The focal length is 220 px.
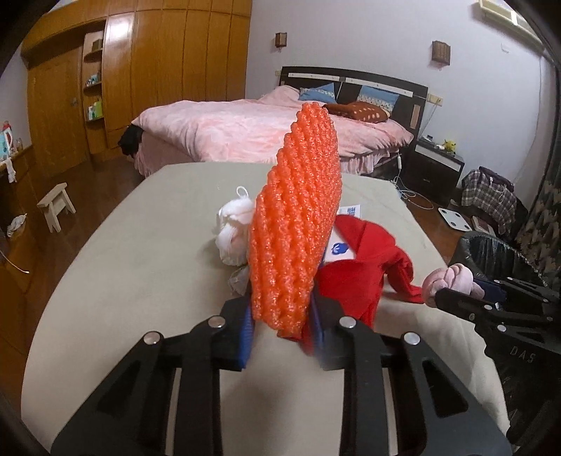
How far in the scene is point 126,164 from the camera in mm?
1939

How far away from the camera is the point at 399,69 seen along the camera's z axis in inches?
60.33

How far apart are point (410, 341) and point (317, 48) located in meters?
3.093

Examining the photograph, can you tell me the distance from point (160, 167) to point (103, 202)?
2.855 ft

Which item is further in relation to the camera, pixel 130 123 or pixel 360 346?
pixel 130 123

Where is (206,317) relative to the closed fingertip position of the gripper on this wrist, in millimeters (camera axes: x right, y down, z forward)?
(-72, 49, 55)

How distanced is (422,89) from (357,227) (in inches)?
91.03

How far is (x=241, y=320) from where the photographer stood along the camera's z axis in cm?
7.8

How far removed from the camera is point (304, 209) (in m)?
0.106

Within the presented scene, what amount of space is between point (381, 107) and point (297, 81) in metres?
1.293

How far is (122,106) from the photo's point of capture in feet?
6.075

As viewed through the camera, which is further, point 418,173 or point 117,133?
point 117,133

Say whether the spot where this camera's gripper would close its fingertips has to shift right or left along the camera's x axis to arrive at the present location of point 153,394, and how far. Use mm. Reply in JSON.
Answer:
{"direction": "left", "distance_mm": 38}

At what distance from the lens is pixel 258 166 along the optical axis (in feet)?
1.567

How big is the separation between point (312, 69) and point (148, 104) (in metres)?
2.219

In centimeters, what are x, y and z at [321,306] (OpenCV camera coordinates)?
(1.7, 3.3, 9.0)

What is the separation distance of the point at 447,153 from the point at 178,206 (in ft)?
6.604

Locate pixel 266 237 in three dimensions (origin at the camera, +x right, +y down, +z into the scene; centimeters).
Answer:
(-0.7, 0.3, 9.8)

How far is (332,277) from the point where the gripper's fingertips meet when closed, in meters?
0.061

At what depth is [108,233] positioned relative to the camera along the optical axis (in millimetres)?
264

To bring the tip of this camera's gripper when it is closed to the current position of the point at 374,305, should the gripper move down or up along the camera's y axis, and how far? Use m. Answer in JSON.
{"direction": "down", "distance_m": 0.036}

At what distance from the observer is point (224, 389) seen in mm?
132

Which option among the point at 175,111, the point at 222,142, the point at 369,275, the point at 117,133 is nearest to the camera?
the point at 369,275

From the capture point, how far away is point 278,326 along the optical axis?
0.281 ft

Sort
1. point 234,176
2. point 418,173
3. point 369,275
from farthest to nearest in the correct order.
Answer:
point 418,173
point 234,176
point 369,275

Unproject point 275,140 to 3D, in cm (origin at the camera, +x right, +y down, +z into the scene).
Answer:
(-2.3, -30.5, 69.2)
